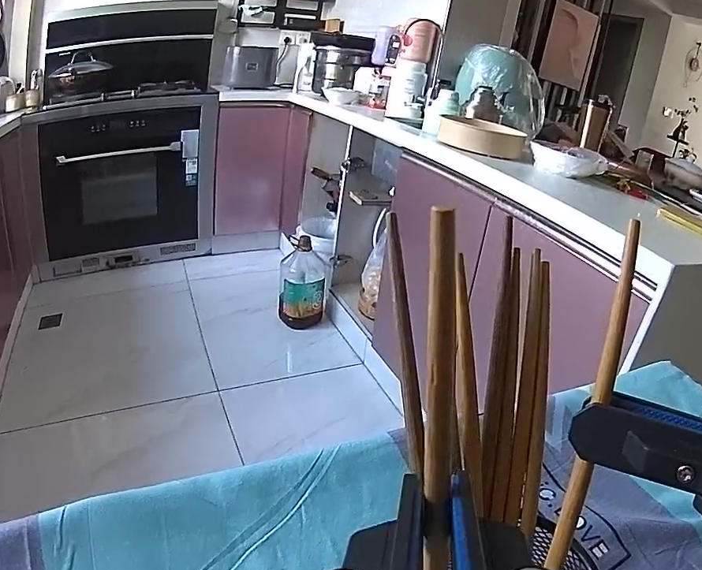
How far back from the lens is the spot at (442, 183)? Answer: 109.6 cm, roughly.
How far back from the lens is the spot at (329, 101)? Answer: 172.6 cm, roughly.
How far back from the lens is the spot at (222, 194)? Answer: 216.9 cm, roughly.
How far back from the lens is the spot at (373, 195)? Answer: 164.0 cm, roughly.
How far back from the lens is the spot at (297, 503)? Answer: 28.4 cm, roughly.
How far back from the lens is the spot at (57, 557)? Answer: 21.6 cm, roughly.
